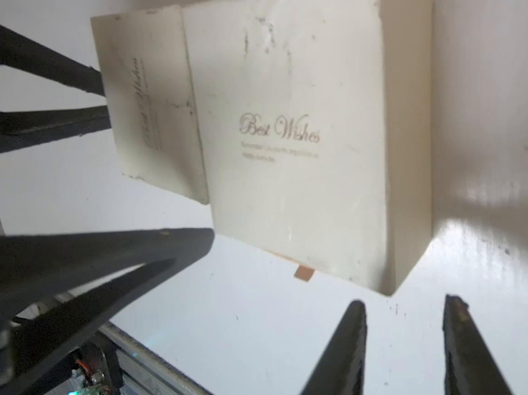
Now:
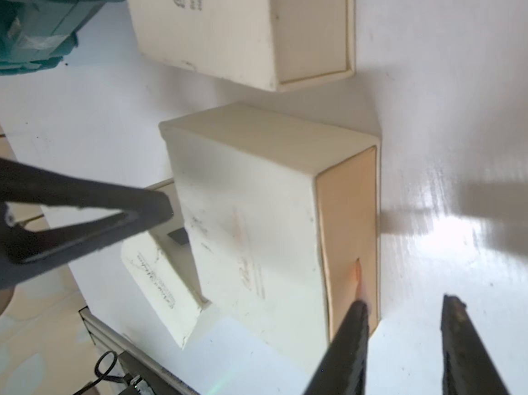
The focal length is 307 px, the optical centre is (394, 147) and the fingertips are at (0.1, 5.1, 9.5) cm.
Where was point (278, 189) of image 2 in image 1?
[329, 4]
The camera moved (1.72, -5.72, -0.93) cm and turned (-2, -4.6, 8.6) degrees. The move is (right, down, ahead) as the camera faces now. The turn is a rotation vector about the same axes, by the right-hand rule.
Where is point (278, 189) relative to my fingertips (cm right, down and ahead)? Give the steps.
In image 1: (329, 4)
Lens distortion: small
With the camera's turn undone = (329, 4) rotated by (2, 4.6, -8.6) degrees = (332, 3)
Shift in y = 3 - 189 = -186 px
Pixels from centre = 3 - 147 = -144 px
Depth = (focal length * move down - pixels from centre * move ahead) / shift = (307 * (-5.72) - (-144) * (-0.93)) / (-186) = (-1756.04 - 133.92) / (-186) = -1889.96 / (-186) = 10.2 cm
Right of the camera = (x - centre x) * depth / focal length = (278 - 394) * 10.2 / 307 = -3.9 cm
Down from the camera = (y - centre y) * depth / focal length = (189 - 147) * 10.2 / 307 = 1.4 cm
Offset = (right, down, depth) - fingertips = (-3.9, 1.4, 10.2) - (0.1, 5.1, 9.5) = (-4.0, -3.7, 0.7) cm
Between the fingers? no
